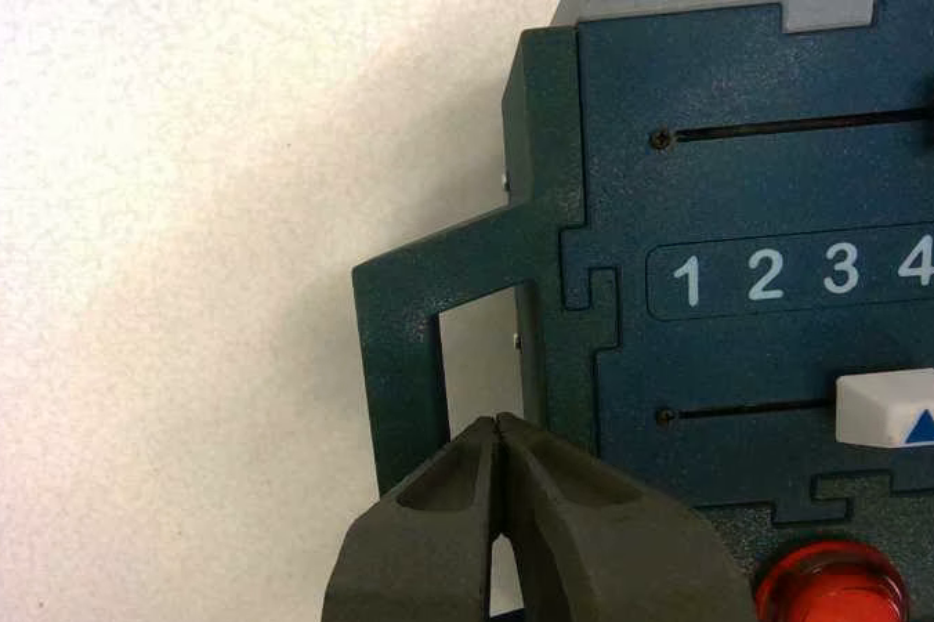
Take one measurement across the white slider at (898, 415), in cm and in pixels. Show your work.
True size ≈ 1.5 cm
Opposite edges: (895, 370), (901, 447)
Size in the image = √((901 − 895)² + (447 − 370)²) = 77 px
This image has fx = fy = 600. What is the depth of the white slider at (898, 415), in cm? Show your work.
Depth = focal length × true size ÷ size in the image = 600 × 1.5 ÷ 77 = 11.7 cm
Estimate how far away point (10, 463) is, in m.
0.216
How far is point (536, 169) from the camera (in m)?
0.114
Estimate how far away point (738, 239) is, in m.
0.115
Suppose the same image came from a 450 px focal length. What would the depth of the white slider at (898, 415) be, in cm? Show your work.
Depth = focal length × true size ÷ size in the image = 450 × 1.5 ÷ 77 = 8.8 cm
